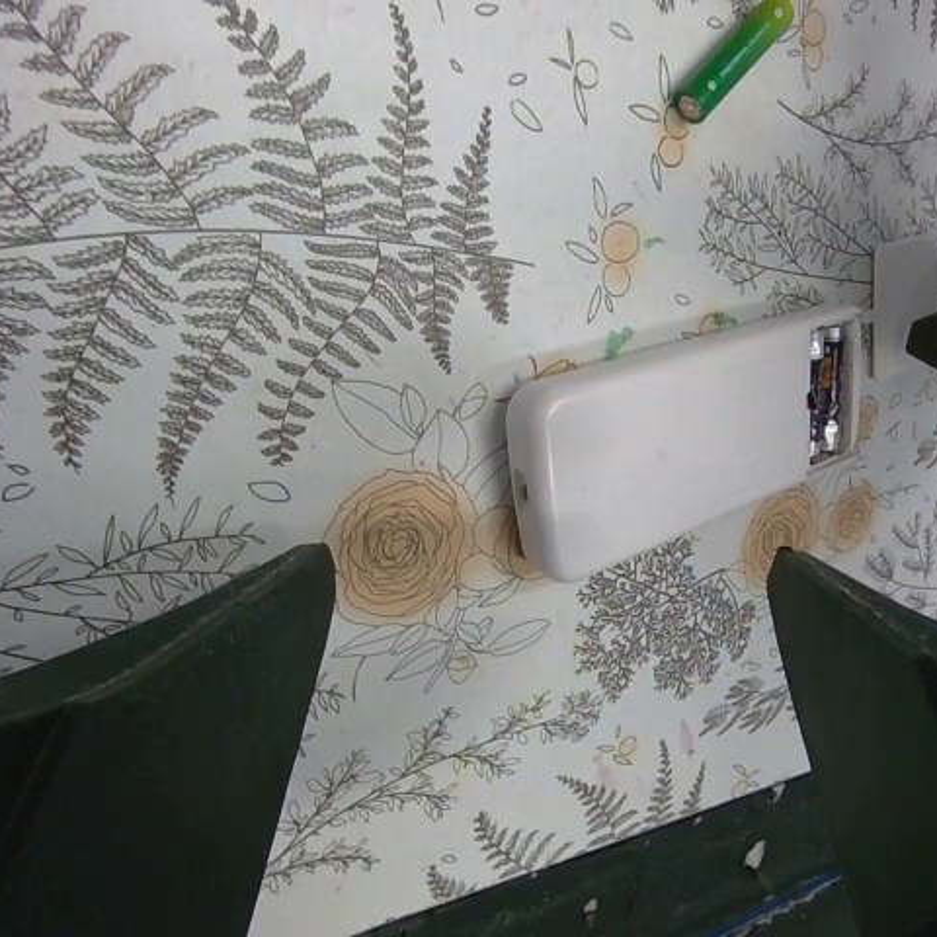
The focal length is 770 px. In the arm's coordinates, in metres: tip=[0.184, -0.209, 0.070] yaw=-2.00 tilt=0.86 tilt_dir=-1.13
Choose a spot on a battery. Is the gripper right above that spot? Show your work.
Battery: at (723, 69)
Where the gripper would land: (424, 503)
Offset right in the image ≈ 0.083 m
Offset up in the image ≈ 0.107 m
Image right, in the arm's axes = (cos(yaw), sin(yaw)) = (cos(-2.00), sin(-2.00)) = (-0.416, -0.909)
Image up, in the arm's axes = (-sin(yaw), cos(yaw)) = (0.909, -0.416)
Move = offset right * image right + offset up * image up = 0.083 * (-0.416, -0.909) + 0.107 * (0.909, -0.416) = (0.063, -0.120) m
Target = tip + move = (0.184, -0.209) + (0.063, -0.120) = (0.247, -0.329) m
Length of the move = sqrt(0.063^2 + (-0.120)^2) = 0.136 m
Lined up (within 0.02 m)? 0.136 >= 0.02, so no
